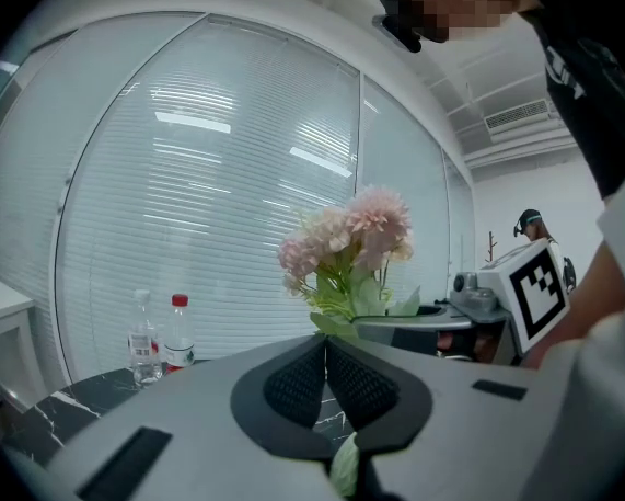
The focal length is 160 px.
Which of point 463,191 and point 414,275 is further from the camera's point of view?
point 463,191

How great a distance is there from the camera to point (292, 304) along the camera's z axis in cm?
58.4

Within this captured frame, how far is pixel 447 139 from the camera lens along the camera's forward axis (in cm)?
142.2

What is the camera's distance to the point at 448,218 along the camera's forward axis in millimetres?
1193

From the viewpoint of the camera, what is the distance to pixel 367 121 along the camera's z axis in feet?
2.639

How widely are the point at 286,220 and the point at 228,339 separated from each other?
45.1cm

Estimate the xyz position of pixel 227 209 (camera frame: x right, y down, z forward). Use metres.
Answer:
(-0.277, -0.131, 0.500)

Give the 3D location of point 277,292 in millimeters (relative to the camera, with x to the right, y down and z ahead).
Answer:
(-123, 145, 562)

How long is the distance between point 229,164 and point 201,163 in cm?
9.2

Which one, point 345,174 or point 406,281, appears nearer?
point 345,174

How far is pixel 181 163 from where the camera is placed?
1.404ft

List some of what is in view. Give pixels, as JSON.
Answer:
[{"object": "leaf", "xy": [346, 464]}]

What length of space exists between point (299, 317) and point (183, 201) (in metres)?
0.557

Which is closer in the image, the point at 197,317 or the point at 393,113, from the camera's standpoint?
the point at 197,317

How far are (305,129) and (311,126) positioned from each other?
4.0cm

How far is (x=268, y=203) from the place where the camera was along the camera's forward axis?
1.846 ft

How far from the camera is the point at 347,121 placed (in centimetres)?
73.9

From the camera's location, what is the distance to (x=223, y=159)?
49.3 cm
